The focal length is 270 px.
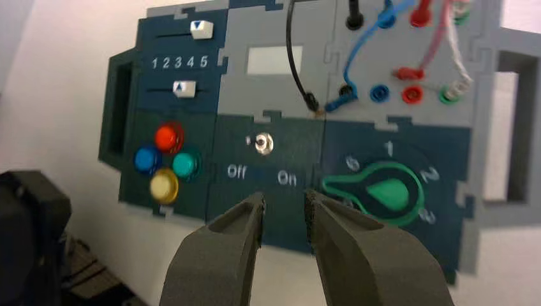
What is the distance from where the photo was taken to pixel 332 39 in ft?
0.716

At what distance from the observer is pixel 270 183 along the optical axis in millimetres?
228

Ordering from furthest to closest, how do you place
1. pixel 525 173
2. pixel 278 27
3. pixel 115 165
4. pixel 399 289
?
pixel 115 165 → pixel 278 27 → pixel 525 173 → pixel 399 289

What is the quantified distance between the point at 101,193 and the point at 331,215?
1.351 ft

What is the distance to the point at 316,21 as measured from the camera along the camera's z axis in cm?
22.4

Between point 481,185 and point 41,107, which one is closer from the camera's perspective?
point 481,185

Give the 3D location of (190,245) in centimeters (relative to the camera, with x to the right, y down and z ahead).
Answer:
(-2.3, 2.7, 7.8)

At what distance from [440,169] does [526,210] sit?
5.3 cm

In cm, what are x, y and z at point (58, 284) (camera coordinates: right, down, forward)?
(-22.4, 14.2, 28.7)

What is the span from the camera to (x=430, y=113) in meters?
0.192

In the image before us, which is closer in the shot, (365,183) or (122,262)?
(365,183)

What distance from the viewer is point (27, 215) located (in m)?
0.262

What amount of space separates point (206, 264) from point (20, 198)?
306mm

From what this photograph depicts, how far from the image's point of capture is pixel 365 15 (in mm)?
211

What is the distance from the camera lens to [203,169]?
251 mm

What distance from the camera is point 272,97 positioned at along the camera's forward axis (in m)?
0.233

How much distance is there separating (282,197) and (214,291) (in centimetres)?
15.7

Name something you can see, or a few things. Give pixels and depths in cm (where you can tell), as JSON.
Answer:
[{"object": "red socket", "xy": [411, 95], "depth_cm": 19.5}, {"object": "blue wire", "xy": [356, 51]}, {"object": "green-marked knob", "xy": [389, 193], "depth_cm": 17.8}, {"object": "toggle switch", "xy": [263, 143], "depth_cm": 23.0}, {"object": "red lead", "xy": [435, 45], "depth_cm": 19.3}, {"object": "white lead", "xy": [456, 54]}]
